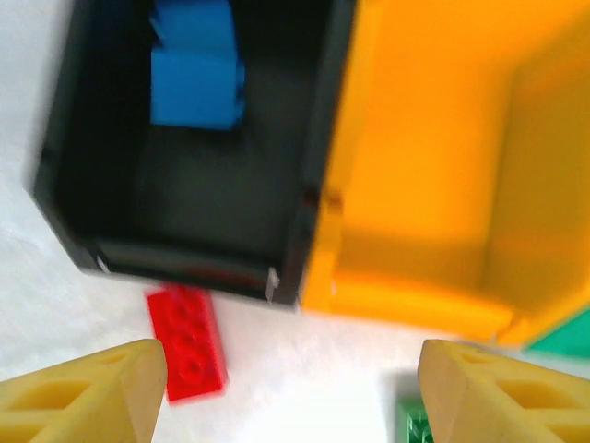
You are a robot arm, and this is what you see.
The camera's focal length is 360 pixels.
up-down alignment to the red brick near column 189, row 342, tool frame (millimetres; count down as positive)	78
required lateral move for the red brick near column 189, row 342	left
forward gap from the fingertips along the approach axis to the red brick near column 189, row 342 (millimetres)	85
